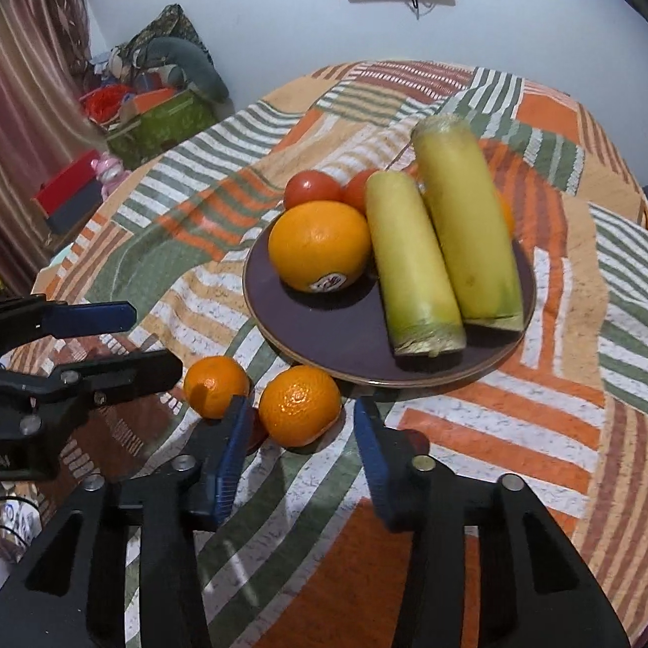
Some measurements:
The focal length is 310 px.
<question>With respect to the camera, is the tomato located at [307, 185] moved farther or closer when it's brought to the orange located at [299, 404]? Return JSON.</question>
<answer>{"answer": "closer"}</answer>
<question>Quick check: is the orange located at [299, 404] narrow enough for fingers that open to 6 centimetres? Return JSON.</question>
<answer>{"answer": true}</answer>
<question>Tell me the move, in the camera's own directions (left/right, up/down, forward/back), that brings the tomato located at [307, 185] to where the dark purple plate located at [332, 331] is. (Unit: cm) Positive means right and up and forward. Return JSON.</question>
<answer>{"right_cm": 1.3, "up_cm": -10.2, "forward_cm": -3.0}</answer>
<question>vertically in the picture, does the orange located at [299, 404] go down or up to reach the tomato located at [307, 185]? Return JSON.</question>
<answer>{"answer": "up"}</answer>
